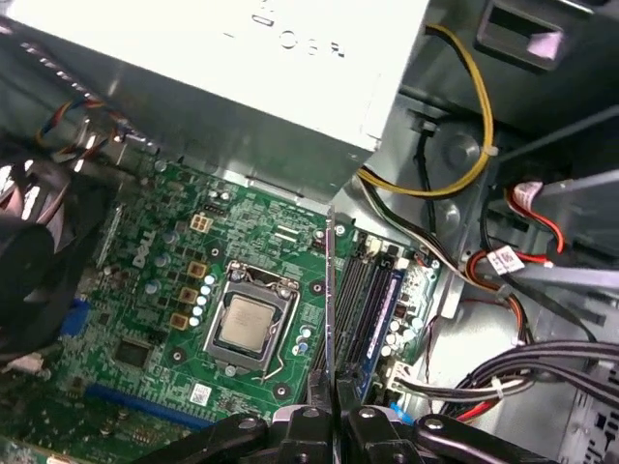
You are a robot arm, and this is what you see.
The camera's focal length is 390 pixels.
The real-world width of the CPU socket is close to 4.6 cm.
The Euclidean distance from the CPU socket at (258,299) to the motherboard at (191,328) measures 5.0 cm.
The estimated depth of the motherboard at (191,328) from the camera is 26.3 cm.
